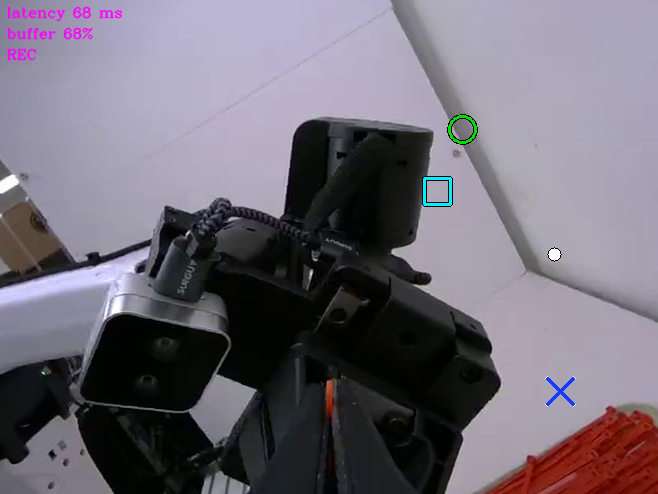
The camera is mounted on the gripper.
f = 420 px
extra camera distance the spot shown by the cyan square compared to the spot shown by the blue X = 28.8 cm
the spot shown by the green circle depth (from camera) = 87.4 cm
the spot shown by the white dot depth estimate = 83.1 cm
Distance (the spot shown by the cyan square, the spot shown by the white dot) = 26.2 cm
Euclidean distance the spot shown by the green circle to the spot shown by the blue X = 53.2 cm
